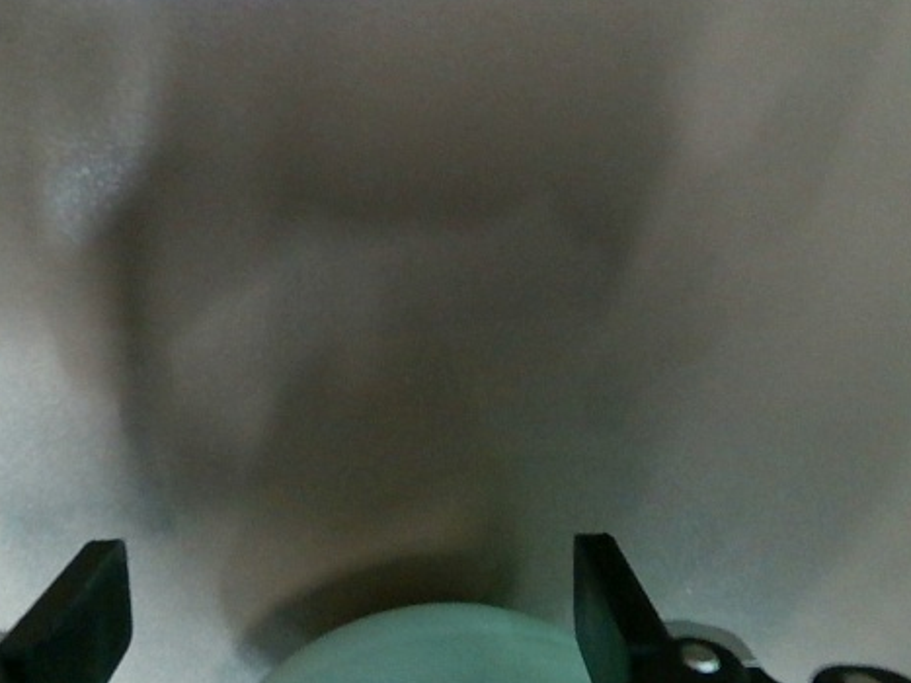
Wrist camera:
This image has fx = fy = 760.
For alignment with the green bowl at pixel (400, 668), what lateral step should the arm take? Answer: Right: 0.4 inches.
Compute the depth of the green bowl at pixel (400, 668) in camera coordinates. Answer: 6.1 inches.
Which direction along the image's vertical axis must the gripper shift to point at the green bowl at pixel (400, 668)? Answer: Down.
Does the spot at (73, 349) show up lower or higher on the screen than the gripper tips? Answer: Higher.
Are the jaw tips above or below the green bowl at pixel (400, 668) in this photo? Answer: Above.
